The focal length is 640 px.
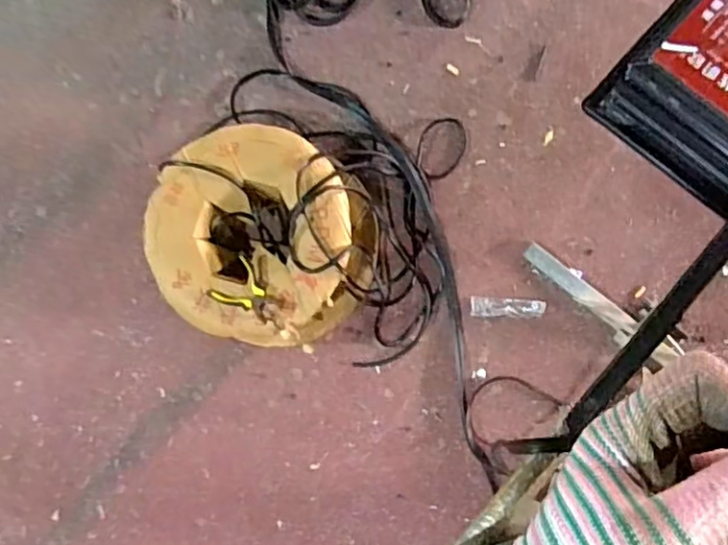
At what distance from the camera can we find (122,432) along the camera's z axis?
5.587ft

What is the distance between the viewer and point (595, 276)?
1.437 meters

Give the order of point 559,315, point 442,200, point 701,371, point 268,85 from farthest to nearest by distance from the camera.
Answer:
1. point 268,85
2. point 442,200
3. point 559,315
4. point 701,371

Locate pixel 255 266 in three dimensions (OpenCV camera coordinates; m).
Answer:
(-0.228, -0.005, 1.508)

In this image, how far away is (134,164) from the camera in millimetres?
1847

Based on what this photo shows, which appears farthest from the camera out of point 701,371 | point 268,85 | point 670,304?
point 268,85

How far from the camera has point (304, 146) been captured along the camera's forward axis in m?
1.521

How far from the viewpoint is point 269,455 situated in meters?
1.561

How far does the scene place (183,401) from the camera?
166.8cm

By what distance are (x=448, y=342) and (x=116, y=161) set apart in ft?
3.334

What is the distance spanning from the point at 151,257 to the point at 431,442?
0.781m

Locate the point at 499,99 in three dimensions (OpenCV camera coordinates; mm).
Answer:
(340, -417, 1581)

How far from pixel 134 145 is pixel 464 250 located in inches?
36.93

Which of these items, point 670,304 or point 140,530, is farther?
point 140,530

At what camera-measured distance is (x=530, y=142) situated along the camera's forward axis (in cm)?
153.8

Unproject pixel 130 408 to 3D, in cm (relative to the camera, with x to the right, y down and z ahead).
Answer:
(-56.9, 35.1, 171.0)

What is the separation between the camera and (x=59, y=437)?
1.732 m

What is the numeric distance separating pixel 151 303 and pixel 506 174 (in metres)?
0.969

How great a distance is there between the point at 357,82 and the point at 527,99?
0.441 meters

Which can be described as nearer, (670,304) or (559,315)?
(670,304)

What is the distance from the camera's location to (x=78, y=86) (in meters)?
1.960

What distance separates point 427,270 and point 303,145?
39.4cm

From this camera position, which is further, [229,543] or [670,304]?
[229,543]
